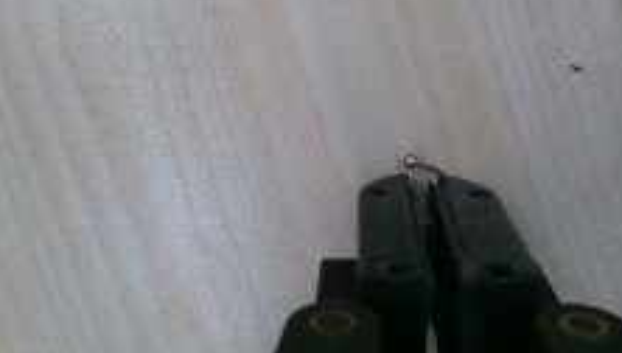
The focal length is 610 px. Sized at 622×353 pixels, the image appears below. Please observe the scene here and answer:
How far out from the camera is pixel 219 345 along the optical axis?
0.381 ft

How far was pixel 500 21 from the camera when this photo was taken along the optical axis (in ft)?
0.337

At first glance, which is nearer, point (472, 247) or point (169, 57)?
point (472, 247)

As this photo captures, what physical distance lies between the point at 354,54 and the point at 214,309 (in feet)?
0.175

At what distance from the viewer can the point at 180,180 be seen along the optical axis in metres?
0.112

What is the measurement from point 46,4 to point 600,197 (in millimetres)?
103

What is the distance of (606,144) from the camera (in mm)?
104

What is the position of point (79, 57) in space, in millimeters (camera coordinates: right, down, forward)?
(-40, -21, 110)

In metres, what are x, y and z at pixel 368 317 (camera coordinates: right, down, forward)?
(0.007, 0.016, 0.069)

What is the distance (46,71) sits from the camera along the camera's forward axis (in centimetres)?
11.1

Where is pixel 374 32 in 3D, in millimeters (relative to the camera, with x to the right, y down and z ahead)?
(11, -25, 105)

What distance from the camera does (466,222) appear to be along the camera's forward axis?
0.264ft

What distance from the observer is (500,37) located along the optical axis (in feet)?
0.338

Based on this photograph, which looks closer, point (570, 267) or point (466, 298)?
point (466, 298)

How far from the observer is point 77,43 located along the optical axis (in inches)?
4.32

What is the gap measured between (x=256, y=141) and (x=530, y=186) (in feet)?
0.163

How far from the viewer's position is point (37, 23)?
11.0cm

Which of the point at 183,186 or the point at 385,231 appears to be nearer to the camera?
the point at 385,231

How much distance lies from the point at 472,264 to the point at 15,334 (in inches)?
3.58

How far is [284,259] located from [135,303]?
0.096ft
